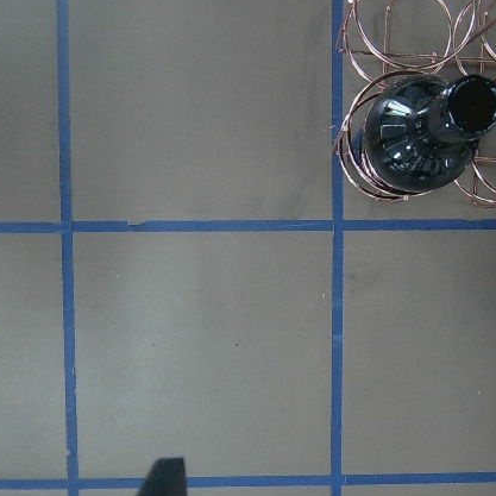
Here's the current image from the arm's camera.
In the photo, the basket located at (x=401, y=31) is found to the right of the gripper.
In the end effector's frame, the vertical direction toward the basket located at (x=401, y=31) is up.
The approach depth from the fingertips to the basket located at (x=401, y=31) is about 0.354 meters.
